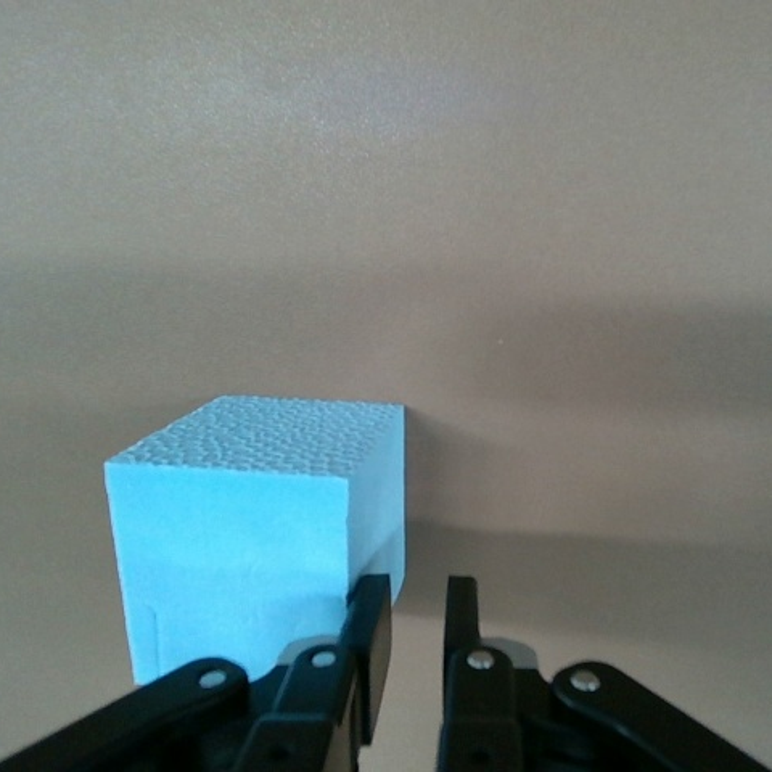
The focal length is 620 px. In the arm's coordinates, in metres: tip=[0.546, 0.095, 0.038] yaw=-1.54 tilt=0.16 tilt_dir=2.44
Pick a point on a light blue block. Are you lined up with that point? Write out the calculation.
Light blue block: pixel (253, 507)
Where the gripper would land: (440, 546)
Offset right in the picture ≈ -0.035 m
Offset up in the picture ≈ 0.037 m
Picture right, in the arm's axes = (cos(yaw), sin(yaw)) = (cos(-1.54), sin(-1.54)) = (0.031, -1.000)
Picture up, in the arm's axes = (-sin(yaw), cos(yaw)) = (1.000, 0.031)
Move = offset right * picture right + offset up * picture up = -0.035 * (0.031, -1.000) + 0.037 * (1.000, 0.031) = (0.036, 0.036) m
New position = tip + move = (0.546, 0.095) + (0.036, 0.036) = (0.582, 0.131) m
Length of the move = sqrt(0.036^2 + 0.036^2) = 0.051 m
Lined up (within 0.02 m)? 0.051 >= 0.02, so no
